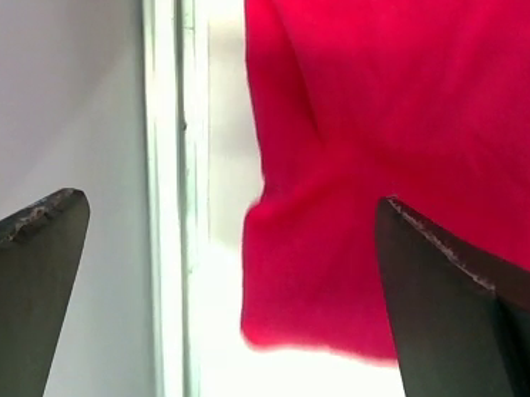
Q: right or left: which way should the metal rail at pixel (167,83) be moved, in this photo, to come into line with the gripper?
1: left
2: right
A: 2
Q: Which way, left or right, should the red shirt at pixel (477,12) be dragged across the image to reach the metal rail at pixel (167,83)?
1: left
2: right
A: 1
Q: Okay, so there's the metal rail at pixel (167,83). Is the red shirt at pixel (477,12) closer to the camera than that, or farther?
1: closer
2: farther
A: 1
